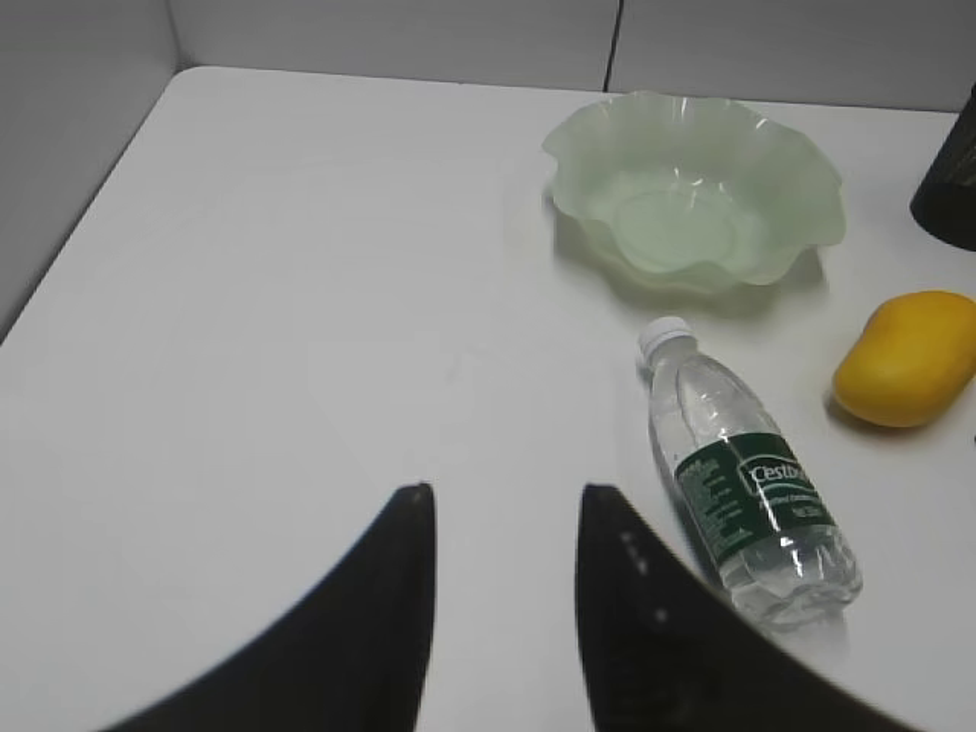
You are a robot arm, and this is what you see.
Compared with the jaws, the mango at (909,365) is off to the right.
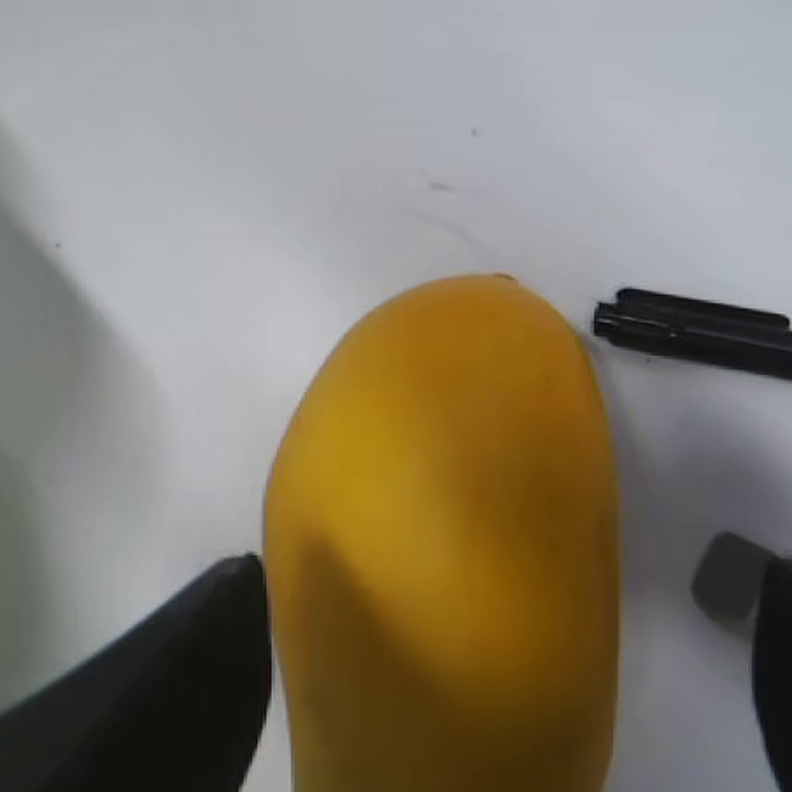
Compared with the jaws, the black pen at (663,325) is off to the right.
